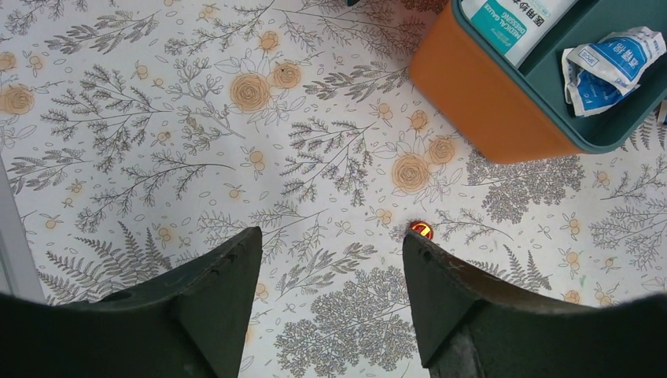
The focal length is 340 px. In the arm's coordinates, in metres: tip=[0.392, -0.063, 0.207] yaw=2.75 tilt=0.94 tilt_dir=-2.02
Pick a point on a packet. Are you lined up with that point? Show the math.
Packet: pixel (617, 58)
Going straight down, the gripper lands at: (319, 223)
Offset right in the image ≈ 0.208 m
Offset up in the image ≈ 0.119 m
Image right, in the arm's axes = (cos(yaw), sin(yaw)) = (cos(2.75), sin(2.75)) = (-0.924, 0.382)
Image up, in the arm's axes = (-sin(yaw), cos(yaw)) = (-0.382, -0.924)
Move = offset right * image right + offset up * image up = 0.208 * (-0.924, 0.382) + 0.119 * (-0.382, -0.924) = (-0.238, -0.030) m
Goal = tip + move = (0.392, -0.063) + (-0.238, -0.030) = (0.154, -0.093) m
Distance to move = sqrt((-0.238)^2 + (-0.030)^2) = 0.240 m
Lined up (within 0.02 m)? 0.240 >= 0.02, so no
